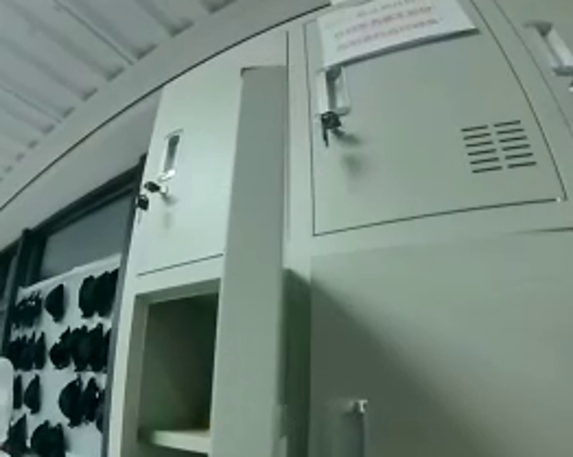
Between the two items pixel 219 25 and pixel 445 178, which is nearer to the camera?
pixel 445 178

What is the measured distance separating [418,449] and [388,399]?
5.0 cm

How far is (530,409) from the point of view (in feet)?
0.677

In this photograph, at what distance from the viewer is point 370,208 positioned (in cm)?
35.8

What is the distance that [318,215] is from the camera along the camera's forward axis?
38.3 centimetres

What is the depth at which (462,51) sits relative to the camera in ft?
1.334

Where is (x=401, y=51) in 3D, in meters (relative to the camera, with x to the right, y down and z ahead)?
(0.155, -0.247, 0.449)

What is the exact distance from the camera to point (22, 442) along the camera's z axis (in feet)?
5.308

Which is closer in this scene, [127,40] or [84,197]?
[127,40]

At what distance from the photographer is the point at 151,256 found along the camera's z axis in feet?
1.589

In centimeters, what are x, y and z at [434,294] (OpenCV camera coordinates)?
(13.4, 5.4, 28.5)

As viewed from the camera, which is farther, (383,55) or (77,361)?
(77,361)

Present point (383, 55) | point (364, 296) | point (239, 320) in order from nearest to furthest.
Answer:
point (239, 320) → point (364, 296) → point (383, 55)

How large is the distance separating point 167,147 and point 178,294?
0.285m

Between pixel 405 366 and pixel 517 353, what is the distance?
95 mm

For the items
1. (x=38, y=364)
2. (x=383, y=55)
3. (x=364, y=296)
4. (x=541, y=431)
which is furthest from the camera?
(x=38, y=364)

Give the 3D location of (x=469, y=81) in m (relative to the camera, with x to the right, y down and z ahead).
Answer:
(0.214, -0.183, 0.381)

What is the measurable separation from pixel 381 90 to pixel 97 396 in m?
1.875

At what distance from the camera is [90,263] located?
2054mm

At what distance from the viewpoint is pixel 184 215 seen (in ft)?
1.601

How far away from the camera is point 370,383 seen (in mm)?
267

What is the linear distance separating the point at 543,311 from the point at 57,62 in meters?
2.290

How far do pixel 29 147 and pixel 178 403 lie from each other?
2.610m
